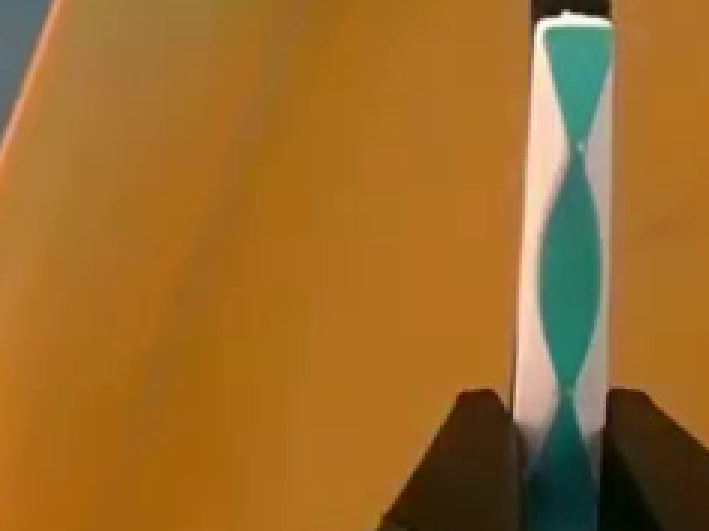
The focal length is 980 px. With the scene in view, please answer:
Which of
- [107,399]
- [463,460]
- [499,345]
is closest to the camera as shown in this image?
[463,460]

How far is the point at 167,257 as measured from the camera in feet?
0.77

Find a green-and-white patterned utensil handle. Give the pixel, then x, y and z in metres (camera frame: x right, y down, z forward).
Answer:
(568,330), at (0.020, 0.006, 0.091)

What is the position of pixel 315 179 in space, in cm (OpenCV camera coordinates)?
(-0.8, -2.0, 22.9)

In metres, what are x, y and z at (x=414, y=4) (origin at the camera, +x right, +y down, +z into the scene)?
(0.014, -0.059, 0.223)

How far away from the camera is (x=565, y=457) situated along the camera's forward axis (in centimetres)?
9.0

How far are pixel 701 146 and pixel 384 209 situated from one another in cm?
7.0

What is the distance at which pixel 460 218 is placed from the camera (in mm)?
215

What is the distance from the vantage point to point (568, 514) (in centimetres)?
9.1

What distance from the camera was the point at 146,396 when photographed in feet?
0.79

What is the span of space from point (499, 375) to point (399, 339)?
2.4 centimetres

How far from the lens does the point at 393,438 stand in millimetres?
217

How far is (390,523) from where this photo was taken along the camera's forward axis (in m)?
0.07

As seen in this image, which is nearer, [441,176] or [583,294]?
[583,294]

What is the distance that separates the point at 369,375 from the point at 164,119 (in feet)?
0.23

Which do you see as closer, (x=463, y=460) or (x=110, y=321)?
(x=463, y=460)

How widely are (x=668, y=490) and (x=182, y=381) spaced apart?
175 millimetres

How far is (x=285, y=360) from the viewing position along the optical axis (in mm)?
228
